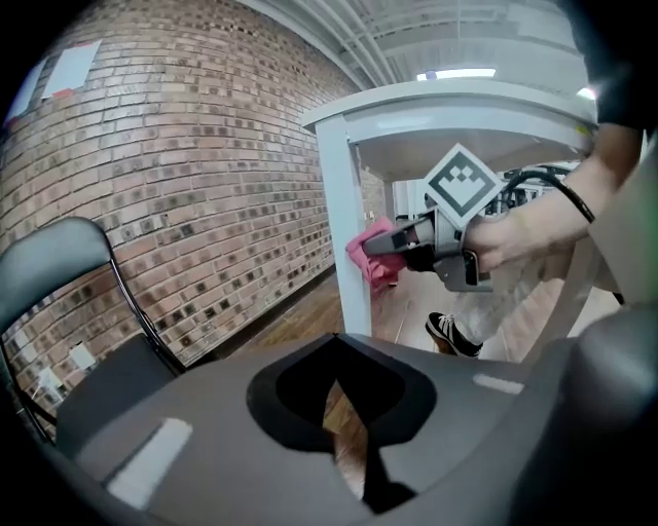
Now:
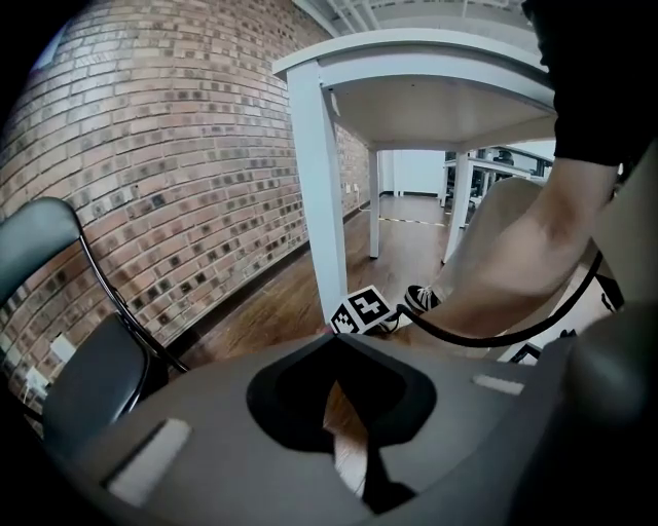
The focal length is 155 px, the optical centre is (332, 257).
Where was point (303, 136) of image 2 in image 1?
[333, 187]
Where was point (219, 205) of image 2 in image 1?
[245, 236]
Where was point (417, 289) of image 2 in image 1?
[439, 316]
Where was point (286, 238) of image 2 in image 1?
[306, 267]
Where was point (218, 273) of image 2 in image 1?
[241, 300]
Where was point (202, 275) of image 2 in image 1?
[226, 302]
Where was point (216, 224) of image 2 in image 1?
[241, 254]
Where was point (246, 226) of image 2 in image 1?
[269, 256]
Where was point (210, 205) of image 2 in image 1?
[236, 236]
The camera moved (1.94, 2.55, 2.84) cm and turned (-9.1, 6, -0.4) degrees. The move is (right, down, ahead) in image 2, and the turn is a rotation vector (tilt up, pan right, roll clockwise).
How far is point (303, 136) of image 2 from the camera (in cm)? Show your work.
Match in image 1: (333, 187)
Lens distortion: too large to triangulate
Depth by eye ≈ 19.2 cm
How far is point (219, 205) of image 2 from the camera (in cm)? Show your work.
Match in image 1: (245, 236)
Lens distortion: too large to triangulate
Depth by eye ≈ 61.4 cm
